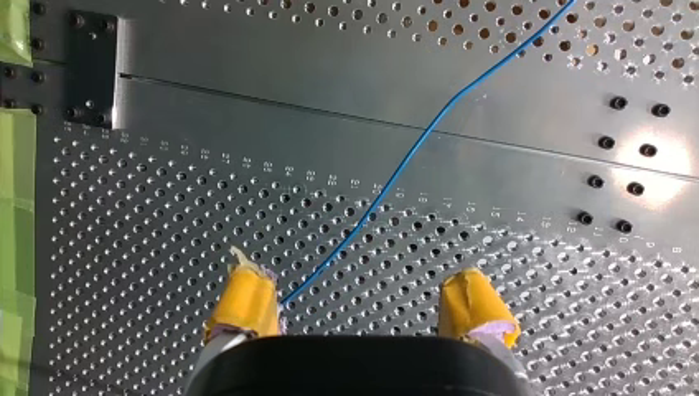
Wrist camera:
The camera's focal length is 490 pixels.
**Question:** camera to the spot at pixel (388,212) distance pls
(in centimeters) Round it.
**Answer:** 43 centimeters

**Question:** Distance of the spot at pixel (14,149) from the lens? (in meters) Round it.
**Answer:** 0.48 meters

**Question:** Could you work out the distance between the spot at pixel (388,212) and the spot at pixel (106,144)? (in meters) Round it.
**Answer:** 0.27 meters

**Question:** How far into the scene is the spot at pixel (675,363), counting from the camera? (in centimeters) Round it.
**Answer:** 41 centimeters

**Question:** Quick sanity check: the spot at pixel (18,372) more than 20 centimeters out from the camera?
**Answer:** yep

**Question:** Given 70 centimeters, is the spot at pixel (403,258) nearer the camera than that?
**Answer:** yep

